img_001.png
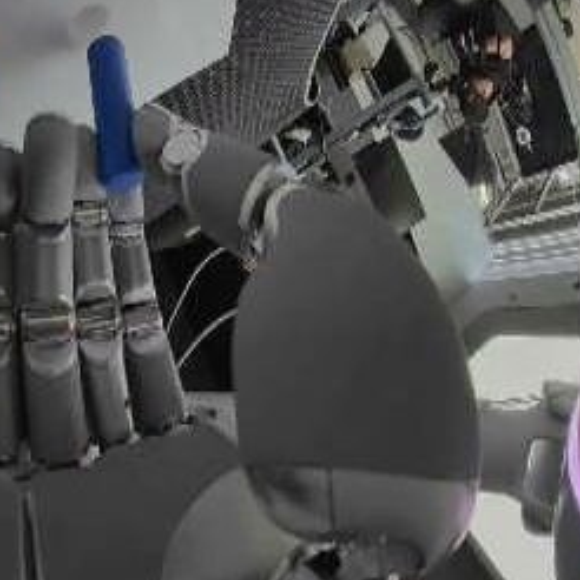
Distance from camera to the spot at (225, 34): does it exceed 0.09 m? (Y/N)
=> Y.
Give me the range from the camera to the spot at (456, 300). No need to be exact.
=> The spot at (456, 300) has a depth from the camera of 3.63 m.
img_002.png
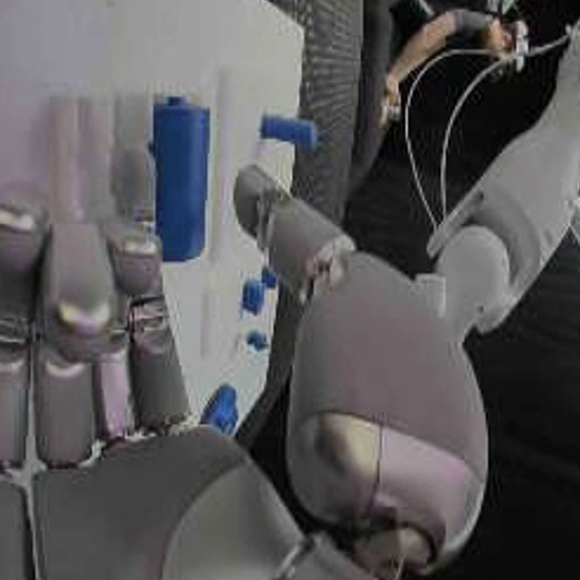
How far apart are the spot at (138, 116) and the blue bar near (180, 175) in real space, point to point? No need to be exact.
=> The actual distance between the spot at (138, 116) and the blue bar near (180, 175) is close to 0.03 m.
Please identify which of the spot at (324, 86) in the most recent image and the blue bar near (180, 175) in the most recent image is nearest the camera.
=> Of the two, the spot at (324, 86) in the most recent image and the blue bar near (180, 175) in the most recent image, the one nearest the camera is the blue bar near (180, 175) in the most recent image.
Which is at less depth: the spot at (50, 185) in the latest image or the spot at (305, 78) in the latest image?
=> Between the spot at (50, 185) in the latest image and the spot at (305, 78) in the latest image, the one that comes first in depth is the spot at (50, 185) in the latest image.
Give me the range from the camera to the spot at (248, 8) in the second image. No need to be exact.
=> The distance between the lens and the spot at (248, 8) in the second image is 0.18 m.
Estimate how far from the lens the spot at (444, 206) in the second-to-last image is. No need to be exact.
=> By my estimate, the spot at (444, 206) in the second-to-last image is 3.33 m from the camera.
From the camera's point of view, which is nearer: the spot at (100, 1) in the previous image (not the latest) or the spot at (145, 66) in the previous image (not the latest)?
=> Of the spot at (100, 1) in the previous image (not the latest) and the spot at (145, 66) in the previous image (not the latest), the lower depth value goes to the spot at (100, 1) in the previous image (not the latest).
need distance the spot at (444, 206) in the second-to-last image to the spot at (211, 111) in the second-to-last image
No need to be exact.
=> The real-world distance between the spot at (444, 206) in the second-to-last image and the spot at (211, 111) in the second-to-last image is approximately 3.57 m.
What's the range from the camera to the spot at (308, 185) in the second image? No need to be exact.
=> The camera's distance to the spot at (308, 185) in the second image comes out to 0.41 m.
